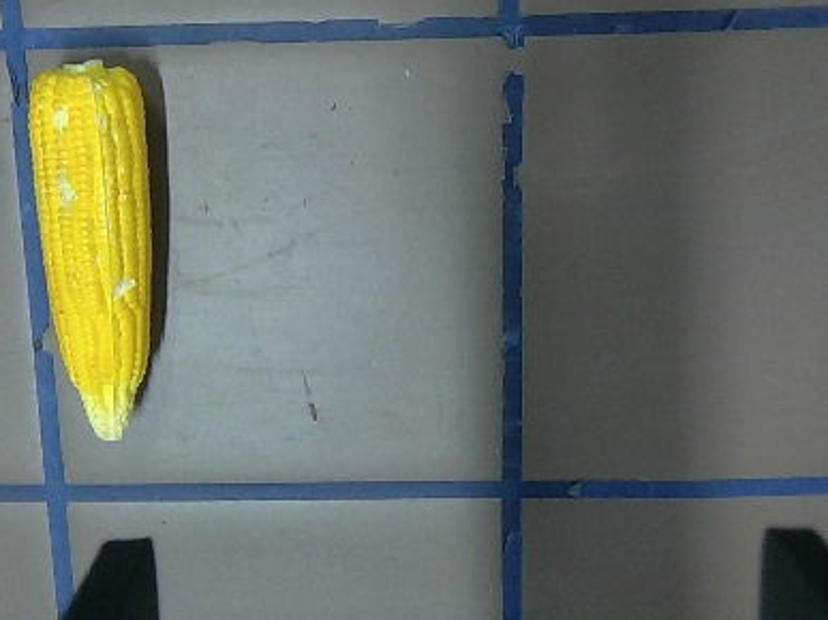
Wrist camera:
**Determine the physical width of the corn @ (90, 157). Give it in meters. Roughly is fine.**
0.05 meters

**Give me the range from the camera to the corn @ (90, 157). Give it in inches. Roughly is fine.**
17 inches

